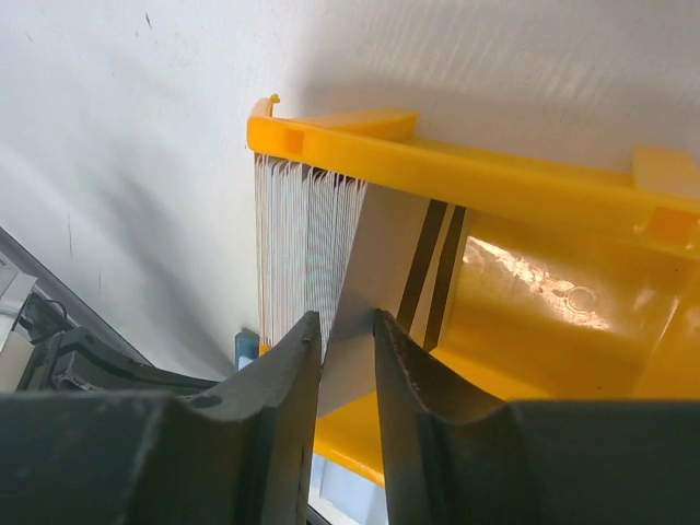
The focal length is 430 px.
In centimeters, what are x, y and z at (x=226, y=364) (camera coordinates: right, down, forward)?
(-9.3, 7.2, 31.7)

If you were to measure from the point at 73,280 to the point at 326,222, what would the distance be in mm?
366

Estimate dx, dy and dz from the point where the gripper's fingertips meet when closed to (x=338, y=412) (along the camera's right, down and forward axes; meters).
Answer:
(-0.004, 0.039, 0.019)

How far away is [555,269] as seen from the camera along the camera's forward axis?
0.168 m

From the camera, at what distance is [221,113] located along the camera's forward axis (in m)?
0.225

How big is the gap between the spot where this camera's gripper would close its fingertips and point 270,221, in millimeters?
45

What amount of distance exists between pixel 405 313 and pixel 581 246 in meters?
0.071

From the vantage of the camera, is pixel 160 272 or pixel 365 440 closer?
pixel 365 440

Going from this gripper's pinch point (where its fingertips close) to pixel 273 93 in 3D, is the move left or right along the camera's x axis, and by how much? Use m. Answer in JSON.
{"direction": "left", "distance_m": 0.036}

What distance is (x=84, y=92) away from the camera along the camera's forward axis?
28.0 centimetres

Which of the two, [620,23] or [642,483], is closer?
[642,483]

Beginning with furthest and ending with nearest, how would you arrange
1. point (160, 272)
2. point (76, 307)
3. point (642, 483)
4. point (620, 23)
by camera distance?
point (76, 307), point (160, 272), point (620, 23), point (642, 483)

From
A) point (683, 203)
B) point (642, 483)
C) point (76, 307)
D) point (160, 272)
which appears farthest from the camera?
point (76, 307)

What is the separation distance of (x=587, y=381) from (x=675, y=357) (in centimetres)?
3.2

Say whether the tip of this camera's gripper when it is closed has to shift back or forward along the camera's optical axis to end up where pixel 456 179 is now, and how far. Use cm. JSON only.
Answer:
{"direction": "back", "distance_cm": 5.0}

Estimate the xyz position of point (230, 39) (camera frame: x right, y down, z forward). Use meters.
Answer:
(-0.059, -0.111, 0.205)

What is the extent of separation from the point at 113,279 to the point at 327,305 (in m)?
0.283

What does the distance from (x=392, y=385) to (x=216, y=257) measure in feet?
0.685

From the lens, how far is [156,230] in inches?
11.70

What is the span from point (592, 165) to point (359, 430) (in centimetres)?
12.8

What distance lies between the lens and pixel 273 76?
7.87 inches

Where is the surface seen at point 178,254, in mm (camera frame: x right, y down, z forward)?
(-119, -10, 294)

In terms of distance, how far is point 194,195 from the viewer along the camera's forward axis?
26.2 centimetres

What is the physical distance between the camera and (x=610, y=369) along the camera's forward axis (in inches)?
6.62

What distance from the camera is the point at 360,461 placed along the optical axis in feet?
0.505

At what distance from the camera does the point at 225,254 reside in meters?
0.268

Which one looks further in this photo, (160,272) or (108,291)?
(108,291)
